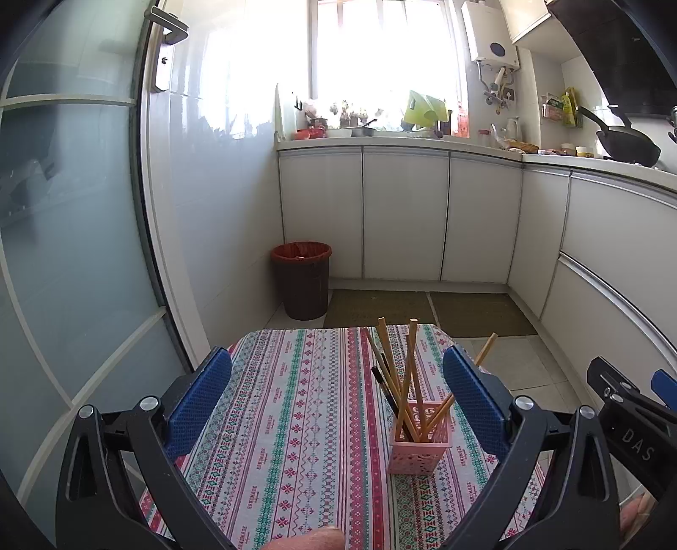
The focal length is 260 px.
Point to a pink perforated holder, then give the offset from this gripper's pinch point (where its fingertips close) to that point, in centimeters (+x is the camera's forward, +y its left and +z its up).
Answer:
(418, 448), offset (12.8, -9.8, -17.5)

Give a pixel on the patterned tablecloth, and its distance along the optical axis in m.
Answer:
[295, 423], 0.403 m

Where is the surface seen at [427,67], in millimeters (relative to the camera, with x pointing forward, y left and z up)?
(1331, -627, 1485)

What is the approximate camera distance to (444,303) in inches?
49.79

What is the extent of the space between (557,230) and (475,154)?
0.523 meters

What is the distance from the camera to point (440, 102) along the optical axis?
3.981 ft

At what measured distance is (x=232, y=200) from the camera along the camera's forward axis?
0.810m

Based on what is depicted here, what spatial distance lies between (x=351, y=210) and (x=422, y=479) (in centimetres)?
112.7

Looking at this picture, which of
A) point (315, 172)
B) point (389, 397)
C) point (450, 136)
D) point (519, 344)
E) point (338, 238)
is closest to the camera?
point (389, 397)

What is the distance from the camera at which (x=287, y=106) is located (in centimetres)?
116.2

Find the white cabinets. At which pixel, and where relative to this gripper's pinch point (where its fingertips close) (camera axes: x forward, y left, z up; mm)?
[402,211], offset (1062, -304, 347)

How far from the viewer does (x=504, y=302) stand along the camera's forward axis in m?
1.216

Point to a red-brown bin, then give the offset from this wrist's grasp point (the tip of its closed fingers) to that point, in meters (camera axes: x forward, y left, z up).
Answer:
(301, 279), offset (0.962, 0.154, 0.027)

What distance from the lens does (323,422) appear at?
405mm

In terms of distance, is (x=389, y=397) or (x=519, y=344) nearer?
(x=389, y=397)

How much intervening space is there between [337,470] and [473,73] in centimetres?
211.4

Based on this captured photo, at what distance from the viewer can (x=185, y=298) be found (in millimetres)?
454

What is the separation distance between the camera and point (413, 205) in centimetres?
117.2

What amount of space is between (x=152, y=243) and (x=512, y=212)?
1.428 metres

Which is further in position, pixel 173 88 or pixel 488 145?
pixel 488 145

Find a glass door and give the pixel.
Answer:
[63,253]

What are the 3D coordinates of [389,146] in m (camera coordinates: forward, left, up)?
(1.072, -0.231, 0.597)
